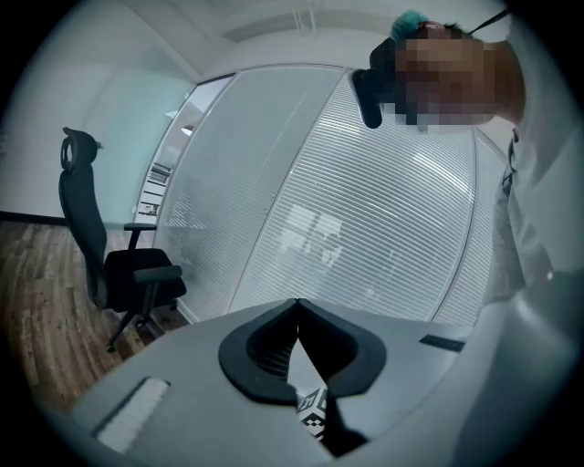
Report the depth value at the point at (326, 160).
68.7 centimeters.
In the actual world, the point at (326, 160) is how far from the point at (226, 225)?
70.7 centimeters.
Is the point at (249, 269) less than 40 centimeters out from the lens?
No.
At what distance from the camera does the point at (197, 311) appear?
88.3 centimeters.
